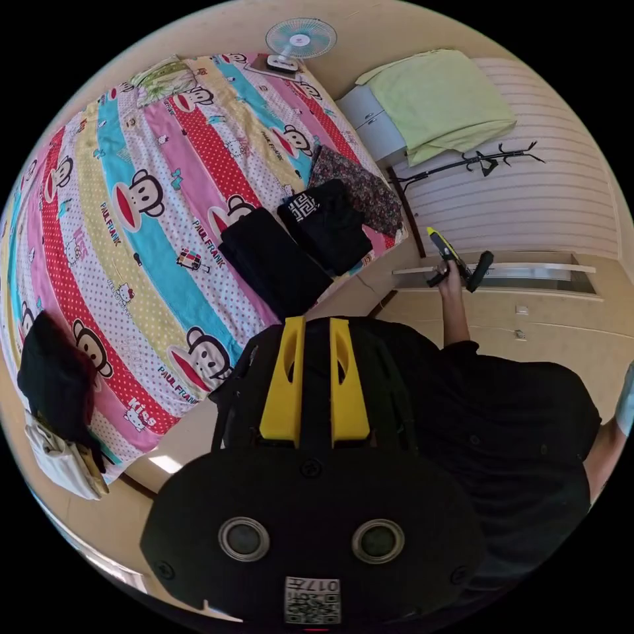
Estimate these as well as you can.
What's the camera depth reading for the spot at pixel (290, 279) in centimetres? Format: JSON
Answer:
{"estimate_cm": 59.0}
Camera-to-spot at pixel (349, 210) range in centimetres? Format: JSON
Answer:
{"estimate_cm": 68.5}
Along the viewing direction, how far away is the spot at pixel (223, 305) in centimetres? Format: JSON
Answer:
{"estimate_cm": 57.3}
